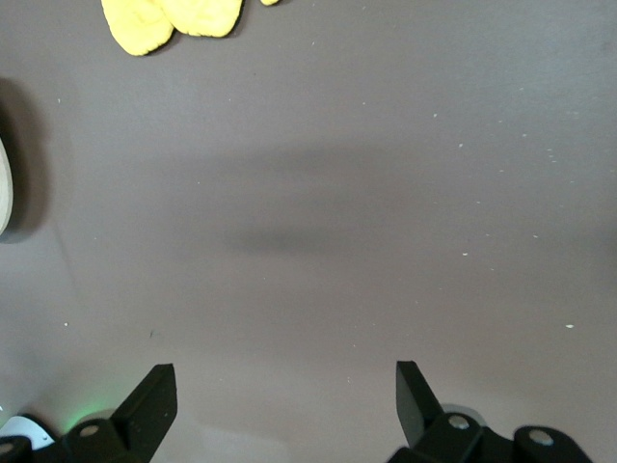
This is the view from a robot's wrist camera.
Input: If I'm looking through this camera, how far away is point (199,193)?
A) 501 mm B) 244 mm C) 1032 mm D) 118 mm
Output: A)
Input: Between point (371,220) and point (415,62), which is at greater depth?
A) point (371,220) B) point (415,62)
Output: A)
Input: how far away is point (469,123) from the camera in this shot
A) 93 mm B) 778 mm C) 383 mm D) 189 mm
Output: C)
Input: How far back from the lens is point (459,206)?
A) 828 mm B) 204 mm C) 1668 mm D) 411 mm
Output: D)
Input: How far from the camera would you say point (373,222) is?
A) 965 mm B) 4553 mm C) 2096 mm D) 444 mm
Output: D)
Input: how far away is point (563,144) from the camera in this shot
A) 364 mm B) 187 mm
Output: A)
